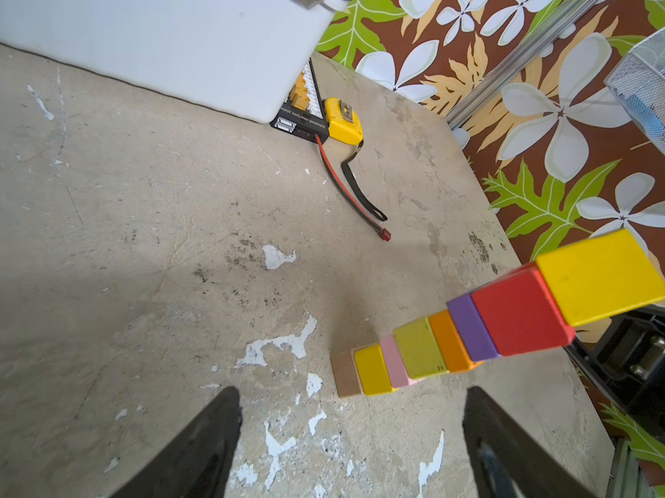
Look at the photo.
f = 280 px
Q: Looking at the image, how far left or right of the fingertips is the yellow block near 599,274? In inches, please.
A: right 4.0
Q: What depth would a depth sensor at the camera report for the yellow block near 599,274? In inches, please.
A: 4.5
